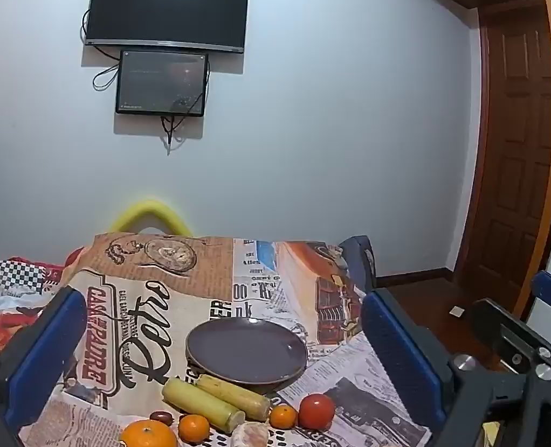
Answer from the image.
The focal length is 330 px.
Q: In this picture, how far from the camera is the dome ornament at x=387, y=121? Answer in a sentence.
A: I can't find the dome ornament in this picture.
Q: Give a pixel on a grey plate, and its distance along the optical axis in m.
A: x=246, y=347, 0.52 m
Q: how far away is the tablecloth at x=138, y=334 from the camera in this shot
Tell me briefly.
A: Looks like 0.48 m.
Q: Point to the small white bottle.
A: This image doesn't seem to have a small white bottle in it.
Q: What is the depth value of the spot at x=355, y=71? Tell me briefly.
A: Looks like 1.61 m.
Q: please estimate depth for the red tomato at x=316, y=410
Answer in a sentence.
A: The red tomato at x=316, y=410 sits about 0.37 m away.
